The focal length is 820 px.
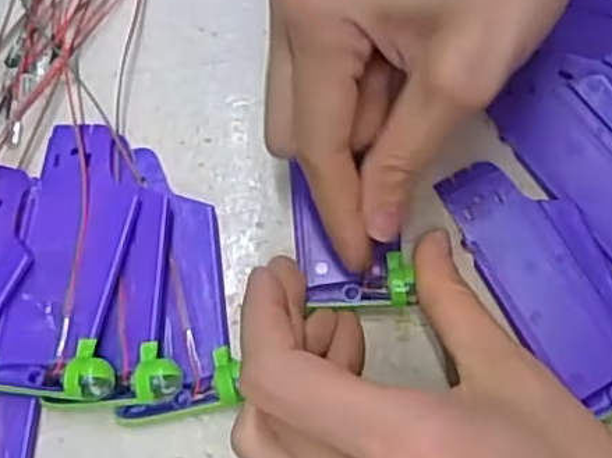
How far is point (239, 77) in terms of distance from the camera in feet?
0.954

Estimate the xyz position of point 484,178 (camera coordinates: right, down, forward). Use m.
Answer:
(0.060, -0.017, 0.273)

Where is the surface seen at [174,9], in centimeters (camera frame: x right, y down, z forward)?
(-4.8, -8.0, 29.8)

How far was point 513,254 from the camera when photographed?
267 mm

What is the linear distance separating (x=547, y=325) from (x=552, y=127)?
6.8 centimetres

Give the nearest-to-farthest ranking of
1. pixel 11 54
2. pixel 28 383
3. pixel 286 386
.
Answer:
pixel 286 386
pixel 28 383
pixel 11 54

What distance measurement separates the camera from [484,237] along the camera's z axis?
0.270 m

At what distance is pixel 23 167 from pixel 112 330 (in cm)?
6.8

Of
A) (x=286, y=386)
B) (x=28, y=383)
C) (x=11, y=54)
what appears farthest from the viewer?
(x=11, y=54)

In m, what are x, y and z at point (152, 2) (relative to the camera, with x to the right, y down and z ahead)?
(-0.056, -0.083, 0.300)

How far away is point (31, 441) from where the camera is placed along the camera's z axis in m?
0.249

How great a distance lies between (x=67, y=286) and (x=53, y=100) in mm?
68

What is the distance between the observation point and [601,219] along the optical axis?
0.880 ft

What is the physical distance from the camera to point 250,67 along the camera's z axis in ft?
0.959

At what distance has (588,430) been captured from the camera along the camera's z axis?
21.4 cm

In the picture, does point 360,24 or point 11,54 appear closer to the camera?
point 360,24

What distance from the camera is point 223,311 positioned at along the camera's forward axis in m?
0.260

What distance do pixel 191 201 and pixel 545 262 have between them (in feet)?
0.384

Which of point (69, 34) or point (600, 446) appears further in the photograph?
point (69, 34)

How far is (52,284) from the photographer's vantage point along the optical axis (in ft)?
0.847

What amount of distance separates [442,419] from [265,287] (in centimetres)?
6.4

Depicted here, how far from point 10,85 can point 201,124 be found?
0.067 meters

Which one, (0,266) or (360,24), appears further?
(0,266)
